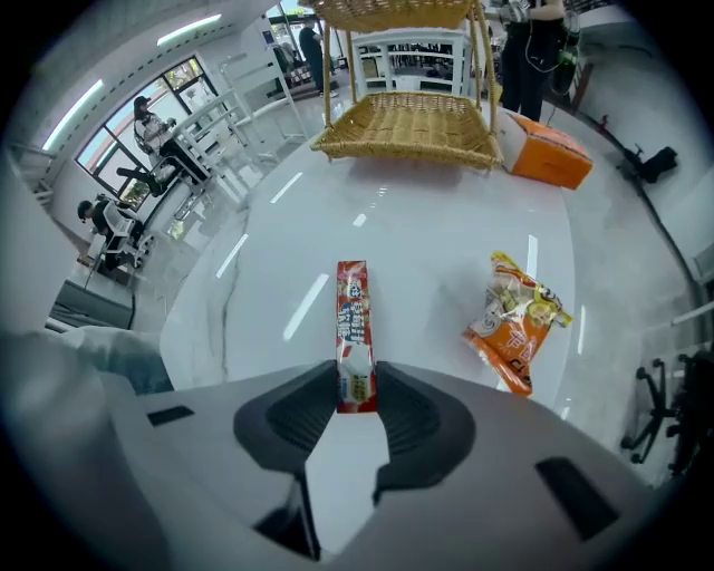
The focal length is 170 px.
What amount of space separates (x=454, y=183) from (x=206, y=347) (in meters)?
0.382

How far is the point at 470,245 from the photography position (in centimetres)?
14.8

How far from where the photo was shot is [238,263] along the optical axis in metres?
0.202

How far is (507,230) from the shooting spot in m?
0.144

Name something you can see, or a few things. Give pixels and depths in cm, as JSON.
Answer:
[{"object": "table", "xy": [424, 223], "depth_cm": 16.7}, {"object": "red snack bar", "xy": [354, 312], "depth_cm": 11.6}]

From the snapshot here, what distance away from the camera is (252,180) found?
1169mm

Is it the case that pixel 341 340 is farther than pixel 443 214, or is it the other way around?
pixel 443 214

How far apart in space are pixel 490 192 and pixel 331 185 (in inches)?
8.40

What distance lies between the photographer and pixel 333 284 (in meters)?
0.162

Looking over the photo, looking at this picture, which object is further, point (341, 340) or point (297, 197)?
point (297, 197)

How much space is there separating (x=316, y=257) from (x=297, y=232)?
50 mm

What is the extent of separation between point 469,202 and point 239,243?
1.029 feet

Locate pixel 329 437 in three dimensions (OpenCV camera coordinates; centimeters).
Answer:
(-2.4, 13.2, 11.1)

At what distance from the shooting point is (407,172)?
0.659 ft

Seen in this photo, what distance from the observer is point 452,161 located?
139 millimetres

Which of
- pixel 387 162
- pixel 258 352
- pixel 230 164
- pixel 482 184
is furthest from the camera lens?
pixel 230 164

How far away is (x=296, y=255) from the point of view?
18.5 cm

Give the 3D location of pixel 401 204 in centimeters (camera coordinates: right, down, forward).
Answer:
(5.0, -9.0, 18.2)
